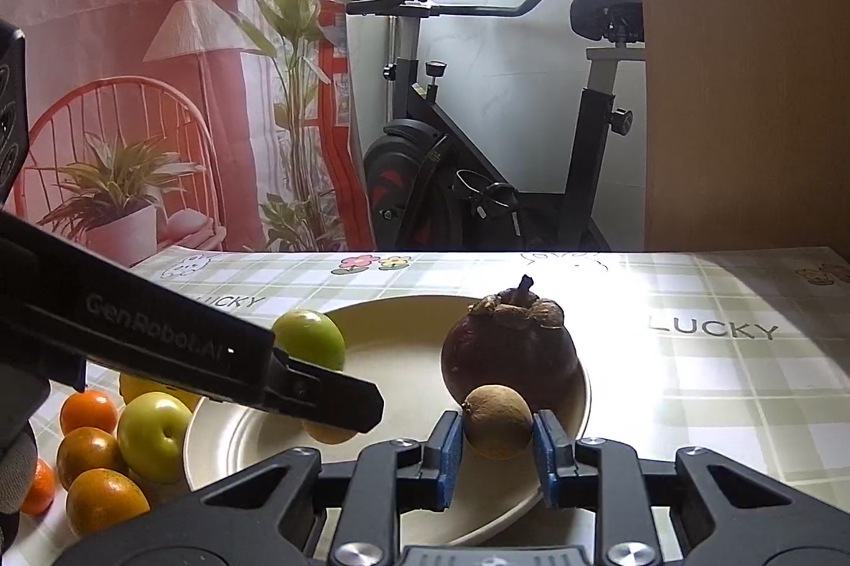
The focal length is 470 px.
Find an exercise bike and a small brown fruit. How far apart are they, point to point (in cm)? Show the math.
Exercise bike: pixel (437, 193), depth ≈ 119.3 cm
Small brown fruit: pixel (496, 414), depth ≈ 14.1 cm
Gap in the image plane ≈ 36.2 cm
Depth gap = 119.3 - 14.1 = 105.2 cm
Total distance = √(gap in the image plane² + depth gap²) = √(36.2² + 105.2²) = 111.3 cm
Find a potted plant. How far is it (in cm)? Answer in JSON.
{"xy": [116, 193], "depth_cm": 57.7}
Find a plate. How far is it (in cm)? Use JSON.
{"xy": [396, 338], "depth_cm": 28.5}
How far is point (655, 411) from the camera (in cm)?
21.7
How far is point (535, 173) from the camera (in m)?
1.326
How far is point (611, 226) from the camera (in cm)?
123.6
